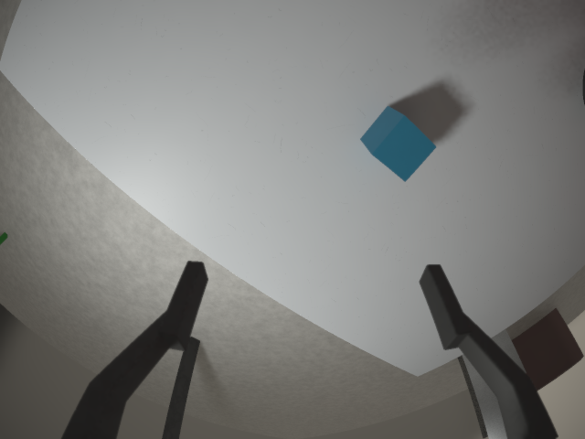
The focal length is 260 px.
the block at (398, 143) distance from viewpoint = 180 millimetres
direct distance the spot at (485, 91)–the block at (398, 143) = 123 millimetres
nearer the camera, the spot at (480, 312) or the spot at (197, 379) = The spot at (480, 312)
